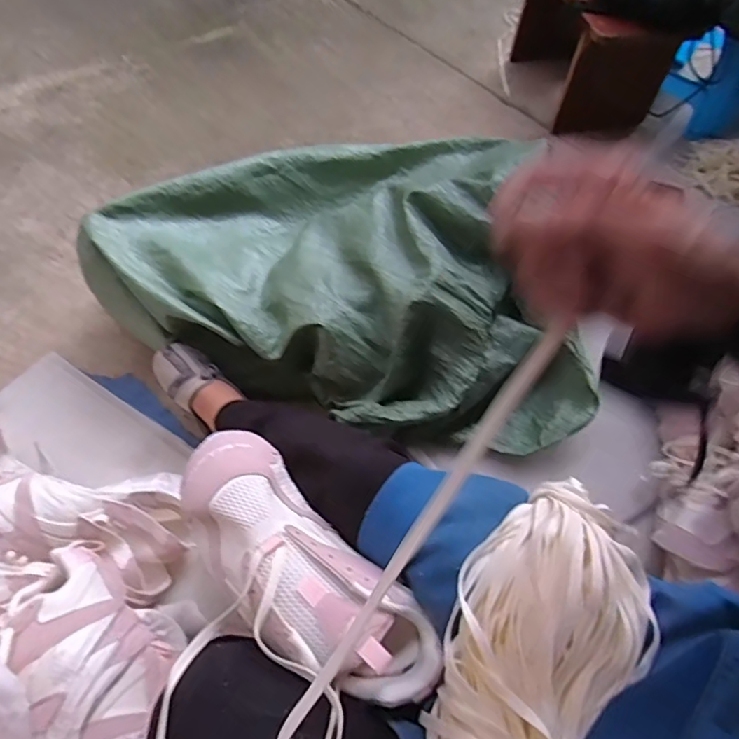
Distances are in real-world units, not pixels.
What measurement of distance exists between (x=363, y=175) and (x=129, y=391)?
1.885ft

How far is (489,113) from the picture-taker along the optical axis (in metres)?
1.444

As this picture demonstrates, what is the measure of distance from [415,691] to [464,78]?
1603mm

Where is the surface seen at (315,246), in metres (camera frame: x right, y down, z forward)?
(-0.089, -0.203, 0.882)

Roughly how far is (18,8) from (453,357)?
2136 mm

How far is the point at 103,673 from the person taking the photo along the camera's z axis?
0.536m

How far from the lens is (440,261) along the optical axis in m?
0.789

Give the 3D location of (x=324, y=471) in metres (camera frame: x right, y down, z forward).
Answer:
(-0.044, 0.098, 0.525)

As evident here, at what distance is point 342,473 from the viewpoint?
1.697 feet

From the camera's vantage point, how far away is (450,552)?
1.417ft

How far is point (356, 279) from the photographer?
848 mm

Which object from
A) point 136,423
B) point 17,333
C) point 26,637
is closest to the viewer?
point 26,637

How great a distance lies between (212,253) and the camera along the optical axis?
0.878m

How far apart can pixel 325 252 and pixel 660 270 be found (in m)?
0.694

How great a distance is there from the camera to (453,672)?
382 millimetres

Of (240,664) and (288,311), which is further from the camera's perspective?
(288,311)

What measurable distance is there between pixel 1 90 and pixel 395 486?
1.665 metres

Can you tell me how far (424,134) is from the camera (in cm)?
144.3

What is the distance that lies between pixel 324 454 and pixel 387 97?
4.229 feet

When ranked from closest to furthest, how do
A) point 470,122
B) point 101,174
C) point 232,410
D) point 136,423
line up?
1. point 232,410
2. point 136,423
3. point 101,174
4. point 470,122

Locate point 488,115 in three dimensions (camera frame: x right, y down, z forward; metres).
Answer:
(0.321, -0.688, 1.438)

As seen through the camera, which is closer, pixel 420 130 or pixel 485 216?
pixel 485 216
